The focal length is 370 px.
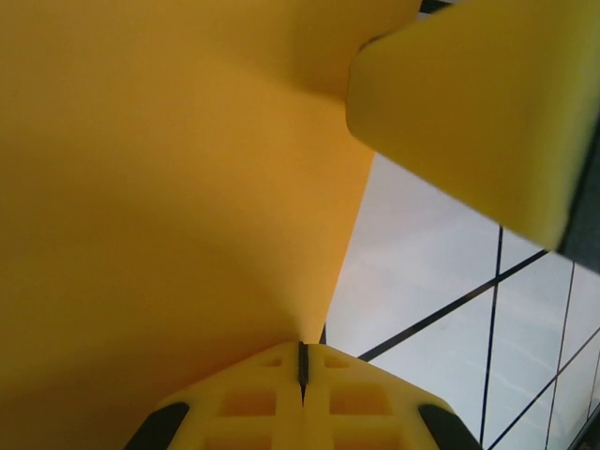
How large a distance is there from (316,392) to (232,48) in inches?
2.61

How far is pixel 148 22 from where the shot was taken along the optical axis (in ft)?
0.201

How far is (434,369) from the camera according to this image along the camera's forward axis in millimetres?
143

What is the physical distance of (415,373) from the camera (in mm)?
135

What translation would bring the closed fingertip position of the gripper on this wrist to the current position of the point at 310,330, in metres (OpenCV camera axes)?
(0.002, -0.007, 0.004)

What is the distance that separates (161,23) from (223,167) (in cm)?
2.7

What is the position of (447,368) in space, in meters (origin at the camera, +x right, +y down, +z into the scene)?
(0.061, 0.057, 0.149)

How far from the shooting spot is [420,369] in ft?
0.446

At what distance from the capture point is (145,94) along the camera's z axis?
2.48 inches

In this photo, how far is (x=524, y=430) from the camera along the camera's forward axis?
0.739 ft

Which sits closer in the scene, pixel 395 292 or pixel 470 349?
pixel 395 292

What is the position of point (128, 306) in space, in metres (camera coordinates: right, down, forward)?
(-0.031, 0.015, 0.068)

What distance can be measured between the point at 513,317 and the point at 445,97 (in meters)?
0.167

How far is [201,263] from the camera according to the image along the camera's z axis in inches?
2.95

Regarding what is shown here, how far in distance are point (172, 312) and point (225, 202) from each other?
2.4 centimetres

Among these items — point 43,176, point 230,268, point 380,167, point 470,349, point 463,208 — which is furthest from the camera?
point 470,349

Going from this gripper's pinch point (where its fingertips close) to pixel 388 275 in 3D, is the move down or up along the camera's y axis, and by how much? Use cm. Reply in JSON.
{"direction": "up", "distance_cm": 1.9}

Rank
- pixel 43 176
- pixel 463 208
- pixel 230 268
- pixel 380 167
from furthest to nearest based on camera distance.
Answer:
1. pixel 463 208
2. pixel 380 167
3. pixel 230 268
4. pixel 43 176

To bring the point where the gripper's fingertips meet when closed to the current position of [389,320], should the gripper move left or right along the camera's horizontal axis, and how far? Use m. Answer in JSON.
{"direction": "right", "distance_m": 0.028}

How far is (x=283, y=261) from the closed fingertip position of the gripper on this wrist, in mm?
27

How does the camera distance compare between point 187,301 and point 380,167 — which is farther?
point 380,167

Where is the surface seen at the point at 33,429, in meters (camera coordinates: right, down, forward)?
(-0.045, 0.035, 0.063)

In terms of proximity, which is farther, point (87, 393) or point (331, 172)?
point (331, 172)

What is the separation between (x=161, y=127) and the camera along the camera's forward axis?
0.066 metres

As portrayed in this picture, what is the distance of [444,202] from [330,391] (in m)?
0.081

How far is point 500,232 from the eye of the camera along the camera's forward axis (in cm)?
15.5

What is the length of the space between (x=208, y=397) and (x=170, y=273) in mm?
24
